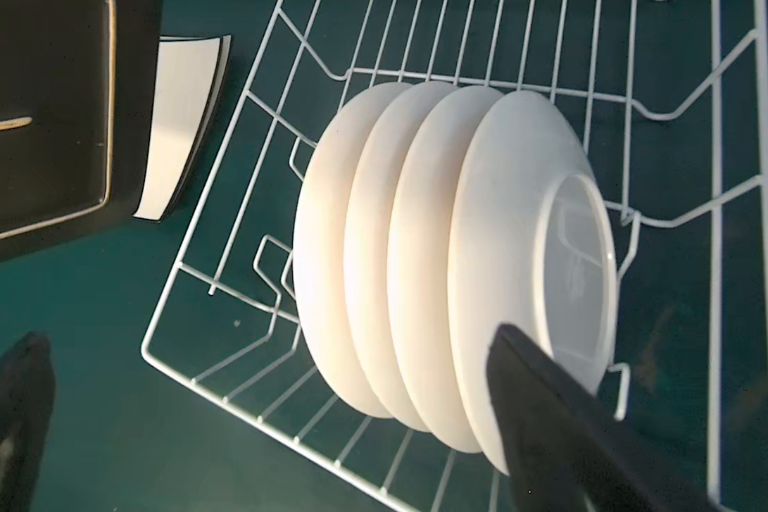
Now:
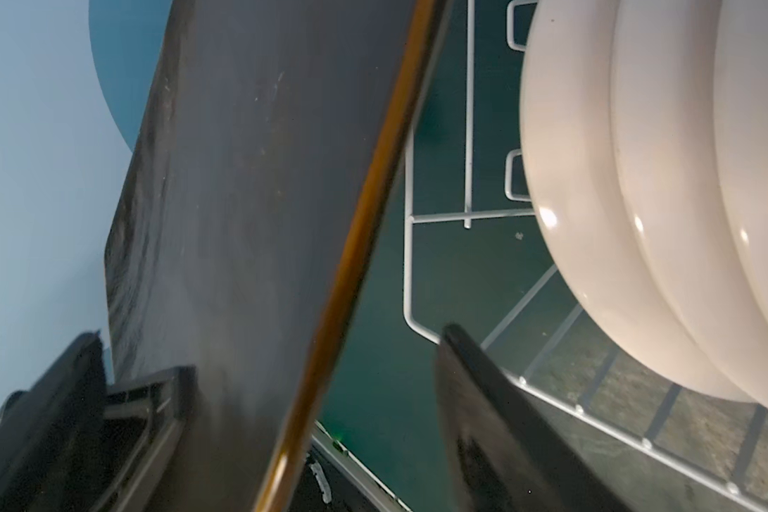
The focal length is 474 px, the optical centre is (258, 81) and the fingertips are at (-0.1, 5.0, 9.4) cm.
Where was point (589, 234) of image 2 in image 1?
[319, 269]
